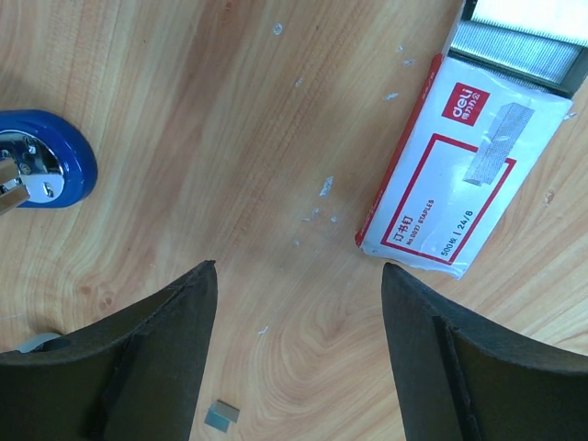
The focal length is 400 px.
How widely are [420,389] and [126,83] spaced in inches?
5.13

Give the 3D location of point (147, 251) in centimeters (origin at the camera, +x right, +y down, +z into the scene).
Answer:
(-6.2, 1.3, 17.0)

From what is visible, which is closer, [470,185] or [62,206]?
[470,185]

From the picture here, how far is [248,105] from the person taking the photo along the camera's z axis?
0.435 feet

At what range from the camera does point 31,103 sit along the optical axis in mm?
143

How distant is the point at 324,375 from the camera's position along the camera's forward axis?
0.636ft

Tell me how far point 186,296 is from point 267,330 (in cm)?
8.3

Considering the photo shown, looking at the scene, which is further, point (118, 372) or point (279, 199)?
point (279, 199)

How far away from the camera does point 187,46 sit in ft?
0.412

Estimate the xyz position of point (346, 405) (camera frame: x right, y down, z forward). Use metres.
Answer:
(0.027, 0.096, 0.204)

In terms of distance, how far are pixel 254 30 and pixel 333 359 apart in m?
0.144

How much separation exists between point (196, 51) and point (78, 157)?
0.058m

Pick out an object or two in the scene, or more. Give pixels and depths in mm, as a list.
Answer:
- red-and-white box (457,175): 123 mm
- table (209,119): 137 mm
- stapler (63,137): 141 mm

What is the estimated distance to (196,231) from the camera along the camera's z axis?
161 mm

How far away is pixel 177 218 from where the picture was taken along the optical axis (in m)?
0.159

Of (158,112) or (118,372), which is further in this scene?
(158,112)

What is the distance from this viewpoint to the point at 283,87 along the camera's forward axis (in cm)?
12.8

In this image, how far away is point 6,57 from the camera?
0.136 m
